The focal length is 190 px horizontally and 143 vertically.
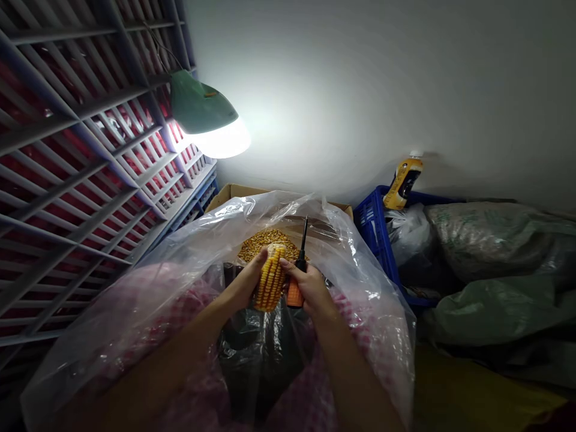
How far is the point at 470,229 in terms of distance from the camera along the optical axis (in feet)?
1.488

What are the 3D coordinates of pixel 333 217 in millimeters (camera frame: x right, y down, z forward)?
(114, 5, 457)

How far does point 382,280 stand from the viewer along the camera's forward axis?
11.99 inches

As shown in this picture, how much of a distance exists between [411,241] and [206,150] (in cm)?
57.5

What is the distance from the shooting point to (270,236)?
74.0cm

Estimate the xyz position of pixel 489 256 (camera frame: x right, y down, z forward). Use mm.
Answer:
(464, 123, 404)

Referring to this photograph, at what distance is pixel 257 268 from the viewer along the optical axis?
28.1cm

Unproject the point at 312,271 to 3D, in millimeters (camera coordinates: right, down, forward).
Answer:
(42, 125, 317)

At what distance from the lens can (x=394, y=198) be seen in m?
0.541

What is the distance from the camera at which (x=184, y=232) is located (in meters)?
0.277

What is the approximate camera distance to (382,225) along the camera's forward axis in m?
0.502

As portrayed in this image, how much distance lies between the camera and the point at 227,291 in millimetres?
275

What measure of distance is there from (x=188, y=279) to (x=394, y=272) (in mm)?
407

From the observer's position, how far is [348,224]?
415 millimetres

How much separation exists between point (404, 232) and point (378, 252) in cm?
11.5
